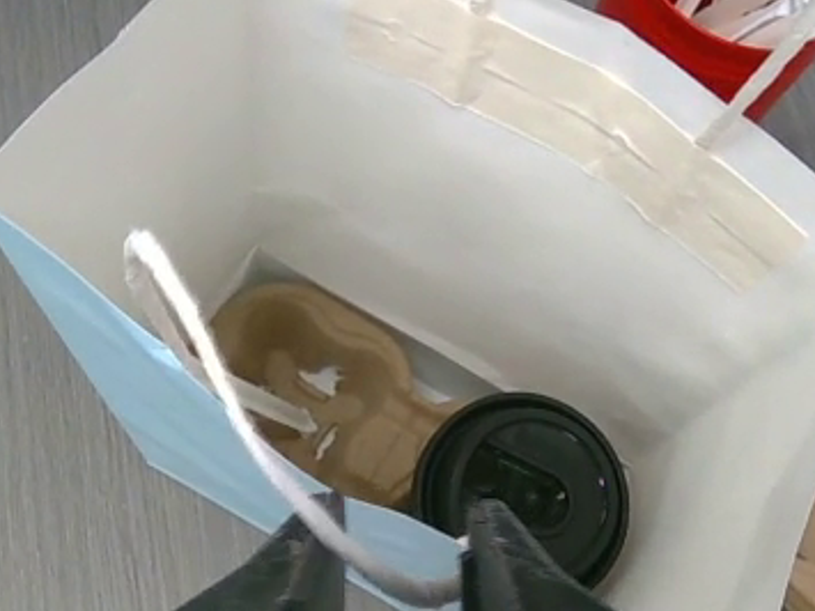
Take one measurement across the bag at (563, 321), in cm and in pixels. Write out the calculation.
Actual span ≈ 20.9 cm
Opposite edges: (131, 23), (814, 494)
Apparent span = √((814 - 131)² + (494 - 23)²) = 830 px
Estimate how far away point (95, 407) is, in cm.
45.9
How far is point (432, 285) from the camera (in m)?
0.391
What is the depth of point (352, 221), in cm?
37.6
